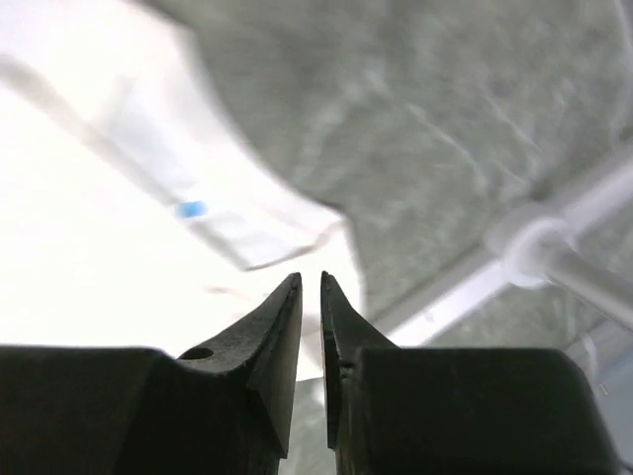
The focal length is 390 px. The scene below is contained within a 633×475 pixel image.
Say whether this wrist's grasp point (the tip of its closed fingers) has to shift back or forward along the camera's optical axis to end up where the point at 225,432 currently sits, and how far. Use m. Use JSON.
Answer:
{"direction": "back", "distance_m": 0.093}

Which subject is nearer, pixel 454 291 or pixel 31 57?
pixel 31 57

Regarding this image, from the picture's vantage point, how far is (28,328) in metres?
0.223

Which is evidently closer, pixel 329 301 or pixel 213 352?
pixel 213 352

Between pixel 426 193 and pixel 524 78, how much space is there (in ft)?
0.296

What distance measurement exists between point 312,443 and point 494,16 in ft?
1.125

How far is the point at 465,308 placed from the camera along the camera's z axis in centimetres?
28.2

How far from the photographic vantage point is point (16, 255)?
0.204 meters

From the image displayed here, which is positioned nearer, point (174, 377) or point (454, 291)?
point (174, 377)

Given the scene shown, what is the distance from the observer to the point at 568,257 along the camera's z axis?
0.242 m

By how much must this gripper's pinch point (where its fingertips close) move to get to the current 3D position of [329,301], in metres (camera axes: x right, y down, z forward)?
(0.007, 0.000, -0.037)

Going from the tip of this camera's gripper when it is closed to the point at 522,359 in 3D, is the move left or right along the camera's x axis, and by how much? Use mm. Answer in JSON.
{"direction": "right", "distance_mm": 23}

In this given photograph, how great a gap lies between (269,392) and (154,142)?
0.163 metres

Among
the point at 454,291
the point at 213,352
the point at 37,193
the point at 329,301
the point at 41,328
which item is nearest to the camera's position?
the point at 213,352

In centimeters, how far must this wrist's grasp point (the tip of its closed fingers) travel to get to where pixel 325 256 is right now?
10.1

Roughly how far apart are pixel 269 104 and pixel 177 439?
187 millimetres

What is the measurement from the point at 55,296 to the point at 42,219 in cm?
4.8

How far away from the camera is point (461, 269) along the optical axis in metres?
0.280

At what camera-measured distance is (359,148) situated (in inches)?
8.99

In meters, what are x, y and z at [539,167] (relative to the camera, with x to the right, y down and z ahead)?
(0.149, -0.047, 0.268)

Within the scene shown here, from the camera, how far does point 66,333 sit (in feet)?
0.756

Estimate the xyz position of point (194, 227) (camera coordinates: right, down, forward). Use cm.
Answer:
(-7.4, -0.5, 22.2)

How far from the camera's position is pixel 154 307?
0.237 metres

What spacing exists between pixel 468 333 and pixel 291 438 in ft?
0.568

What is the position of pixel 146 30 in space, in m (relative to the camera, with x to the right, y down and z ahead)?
(-0.081, -0.094, 0.176)

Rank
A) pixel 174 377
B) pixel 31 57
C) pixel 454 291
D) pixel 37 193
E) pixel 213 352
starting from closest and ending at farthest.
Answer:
pixel 174 377 < pixel 213 352 < pixel 31 57 < pixel 37 193 < pixel 454 291

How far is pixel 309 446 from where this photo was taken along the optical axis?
0.337 m
